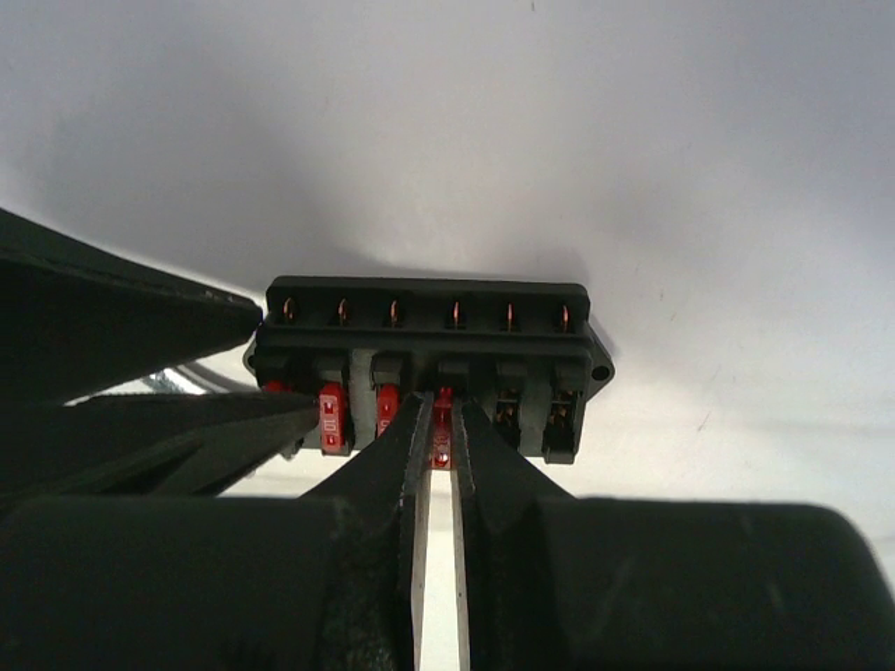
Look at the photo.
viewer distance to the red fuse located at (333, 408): 15 cm
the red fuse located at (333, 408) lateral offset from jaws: Left 3 cm
